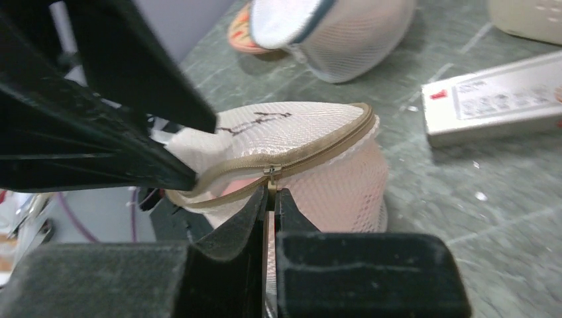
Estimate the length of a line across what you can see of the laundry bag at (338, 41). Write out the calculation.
Physical span: about 16.6 cm
Edges: (254, 41), (399, 41)
Span in the image = 399 - 254 = 145 px
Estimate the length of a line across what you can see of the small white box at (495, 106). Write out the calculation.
Physical span: about 6.0 cm
Edges: (490, 68), (500, 137)
Span in the image = sqrt((500 - 490)^2 + (137 - 68)^2) = 70 px
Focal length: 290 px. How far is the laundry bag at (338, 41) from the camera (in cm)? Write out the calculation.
Depth = focal length * physical span / span in the image = 290 * 16.6 / 145 = 33.2 cm
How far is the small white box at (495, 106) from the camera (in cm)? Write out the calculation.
Depth = focal length * physical span / span in the image = 290 * 6.0 / 70 = 24.9 cm
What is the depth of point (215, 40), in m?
0.62
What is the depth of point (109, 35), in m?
0.13
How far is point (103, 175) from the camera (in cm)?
13.6
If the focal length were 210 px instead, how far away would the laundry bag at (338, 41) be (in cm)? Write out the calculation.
Depth = focal length * physical span / span in the image = 210 * 16.6 / 145 = 24.0 cm
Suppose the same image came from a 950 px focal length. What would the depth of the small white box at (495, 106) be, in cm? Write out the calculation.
Depth = focal length * physical span / span in the image = 950 * 6.0 / 70 = 81.4 cm
